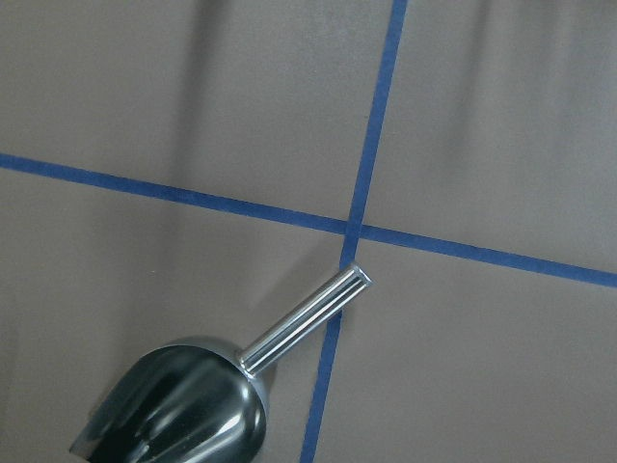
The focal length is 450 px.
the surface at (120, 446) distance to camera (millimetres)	290
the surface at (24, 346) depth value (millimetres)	317
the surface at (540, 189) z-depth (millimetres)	317
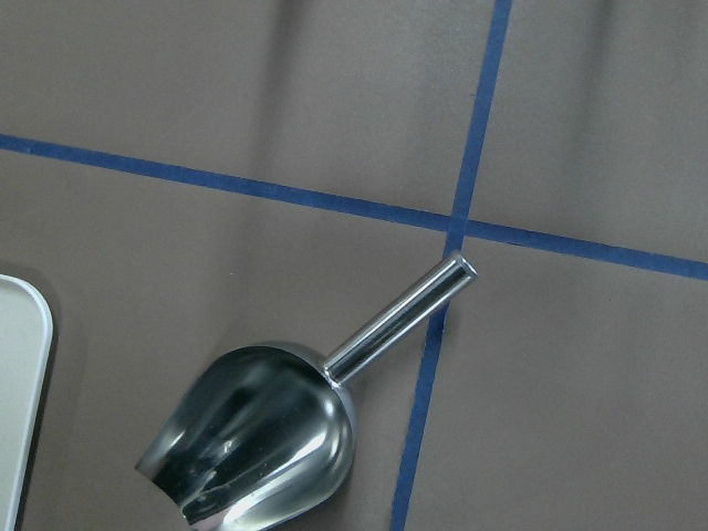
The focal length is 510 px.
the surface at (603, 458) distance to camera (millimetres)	301
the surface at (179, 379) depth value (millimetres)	330
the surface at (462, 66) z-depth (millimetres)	311
